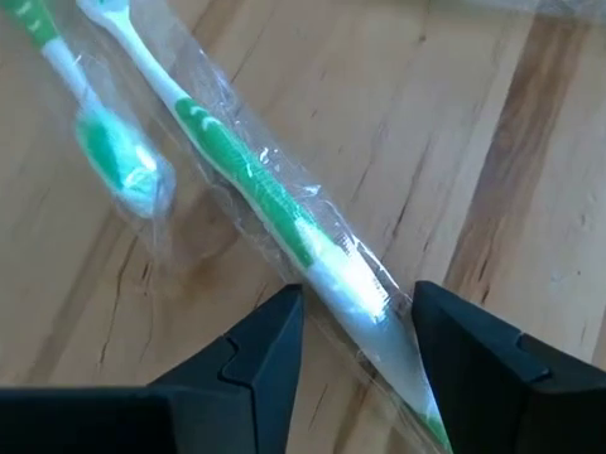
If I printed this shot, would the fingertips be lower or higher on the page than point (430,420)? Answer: Higher.
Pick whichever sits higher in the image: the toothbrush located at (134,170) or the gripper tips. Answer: The toothbrush located at (134,170).
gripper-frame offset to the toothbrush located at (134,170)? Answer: Left: 5.9cm, then up: 3.2cm, then forward: 0.6cm.
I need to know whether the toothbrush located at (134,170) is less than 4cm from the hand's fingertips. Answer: No.
